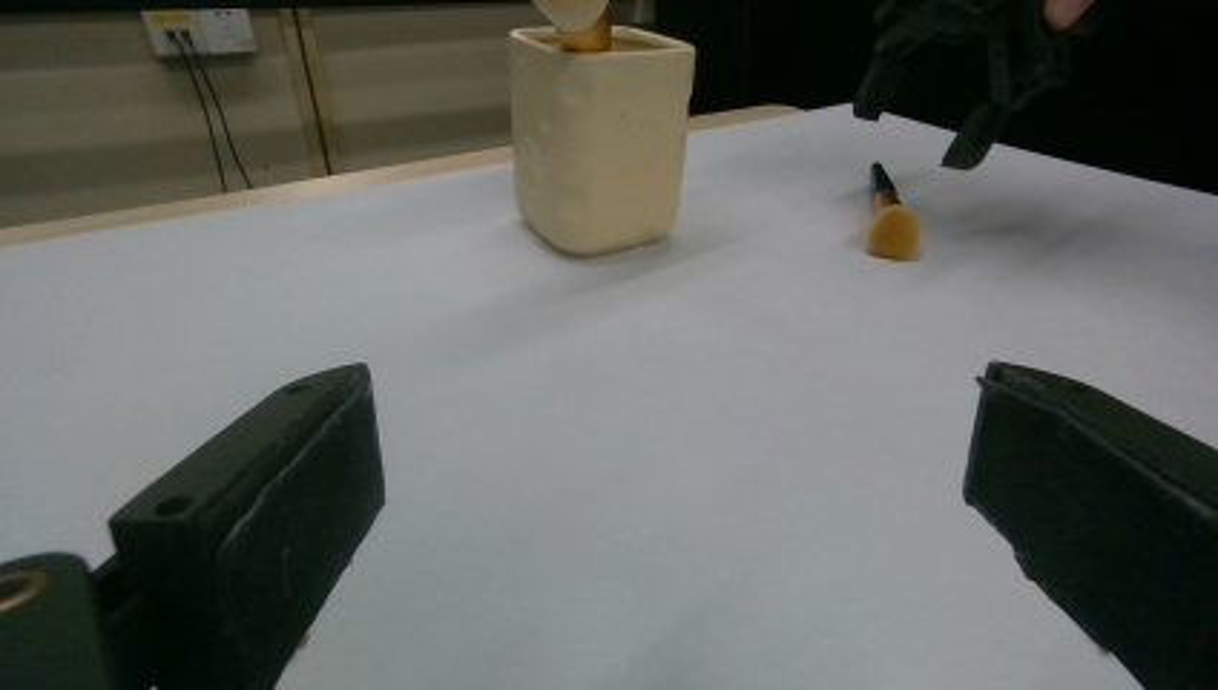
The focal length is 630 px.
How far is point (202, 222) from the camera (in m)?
0.374
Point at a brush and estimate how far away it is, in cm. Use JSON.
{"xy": [891, 222], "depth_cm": 37.0}
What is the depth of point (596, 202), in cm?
33.3
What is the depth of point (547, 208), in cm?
34.6
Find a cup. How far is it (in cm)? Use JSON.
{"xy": [601, 136], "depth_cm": 31.3}
